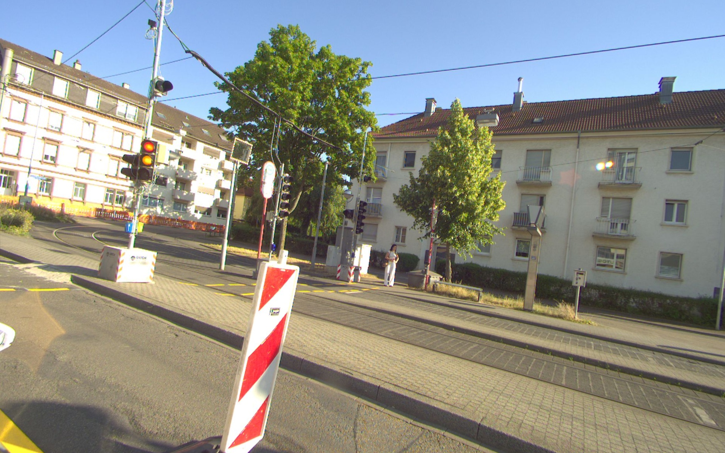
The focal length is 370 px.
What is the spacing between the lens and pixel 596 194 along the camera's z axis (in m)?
22.8

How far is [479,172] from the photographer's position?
1349 centimetres

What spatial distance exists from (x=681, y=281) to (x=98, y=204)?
53.2 meters

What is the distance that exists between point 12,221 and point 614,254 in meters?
29.5

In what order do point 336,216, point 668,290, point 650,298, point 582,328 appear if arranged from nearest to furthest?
point 582,328, point 650,298, point 668,290, point 336,216

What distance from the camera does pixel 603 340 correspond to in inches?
393

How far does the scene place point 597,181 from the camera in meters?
22.8

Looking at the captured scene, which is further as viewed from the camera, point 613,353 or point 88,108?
point 88,108

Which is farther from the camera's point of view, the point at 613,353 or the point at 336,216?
the point at 336,216

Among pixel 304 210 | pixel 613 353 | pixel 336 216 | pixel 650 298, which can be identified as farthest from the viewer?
pixel 336 216

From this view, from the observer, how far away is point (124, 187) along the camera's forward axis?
147 ft

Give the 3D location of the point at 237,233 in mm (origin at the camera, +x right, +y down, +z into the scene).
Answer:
(-11021, -240, 32367)

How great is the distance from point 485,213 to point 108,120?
4612cm

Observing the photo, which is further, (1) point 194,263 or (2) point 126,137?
(2) point 126,137

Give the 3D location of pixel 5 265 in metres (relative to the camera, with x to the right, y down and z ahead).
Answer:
(-7.49, 0.57, 7.79)

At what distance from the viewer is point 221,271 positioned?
12595 millimetres

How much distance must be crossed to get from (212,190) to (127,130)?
13.1 meters

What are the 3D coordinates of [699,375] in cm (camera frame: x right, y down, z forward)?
(623, 247, 692)

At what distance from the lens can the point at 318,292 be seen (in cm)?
1099

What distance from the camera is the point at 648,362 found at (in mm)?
8067

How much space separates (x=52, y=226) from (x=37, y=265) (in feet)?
55.3

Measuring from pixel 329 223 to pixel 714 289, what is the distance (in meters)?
33.0

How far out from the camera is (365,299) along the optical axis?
35.5 feet
